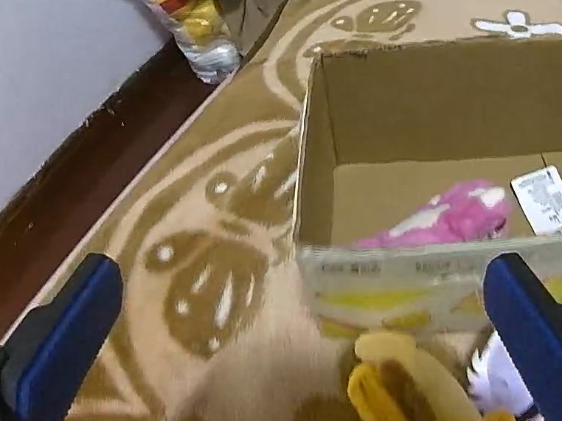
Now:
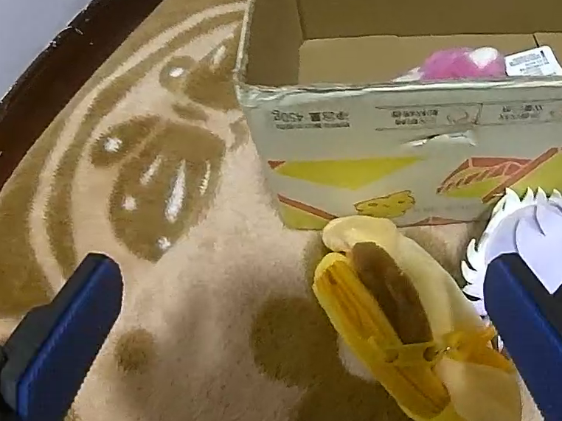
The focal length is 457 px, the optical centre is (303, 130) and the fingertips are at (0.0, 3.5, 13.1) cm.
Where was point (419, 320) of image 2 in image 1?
[430, 418]
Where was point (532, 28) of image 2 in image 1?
[540, 149]
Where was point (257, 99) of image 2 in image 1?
[309, 256]
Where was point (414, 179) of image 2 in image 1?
[431, 303]
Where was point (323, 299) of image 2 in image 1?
[354, 400]
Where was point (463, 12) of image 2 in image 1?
[479, 141]
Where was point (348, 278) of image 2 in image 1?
[375, 386]
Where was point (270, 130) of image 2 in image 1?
[317, 274]
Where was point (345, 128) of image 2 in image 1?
[377, 275]
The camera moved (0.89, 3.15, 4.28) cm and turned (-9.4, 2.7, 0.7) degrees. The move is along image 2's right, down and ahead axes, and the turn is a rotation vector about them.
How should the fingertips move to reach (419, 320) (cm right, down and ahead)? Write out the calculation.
Same point in image 1: (430, 418)
Lens distortion: too large to triangulate
Estimated depth: about 13.4 cm
Right of the camera: about 3.7 cm
Down from the camera: about 6.1 cm
From the fingertips = (right, down, depth) - fingertips = (3.7, 6.1, 13.4) - (0.0, 3.5, 13.1) = (3.7, 2.6, 0.3) cm
Between the fingers? no
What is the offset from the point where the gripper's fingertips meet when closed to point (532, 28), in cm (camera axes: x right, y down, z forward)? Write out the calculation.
Same point in image 1: (540, 149)
Lens distortion: too large to triangulate
Estimated depth: about 29.1 cm
Right of the camera: about 16.3 cm
Down from the camera: about -7.3 cm
From the fingertips = (right, down, depth) - fingertips = (16.3, -7.3, 29.1) - (0.0, 3.5, 13.1) = (16.3, -10.8, 16.0) cm
Between the fingers? no
